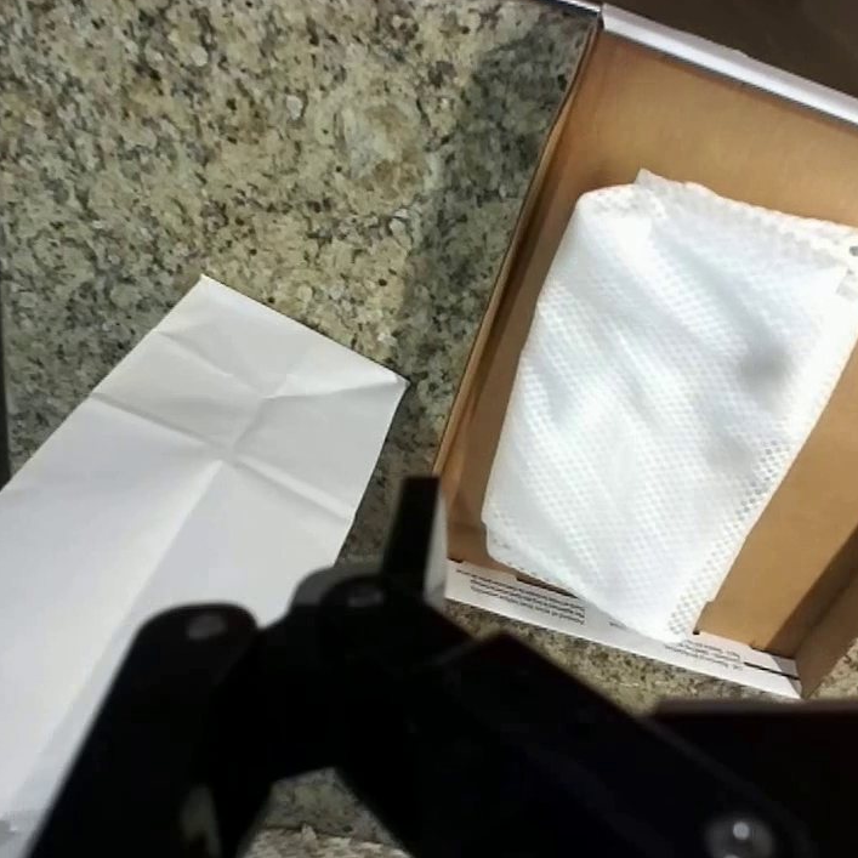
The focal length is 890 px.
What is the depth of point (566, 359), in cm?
53.9
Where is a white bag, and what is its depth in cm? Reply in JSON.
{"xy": [710, 293], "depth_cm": 47.6}
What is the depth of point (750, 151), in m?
0.489
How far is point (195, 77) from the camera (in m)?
0.496
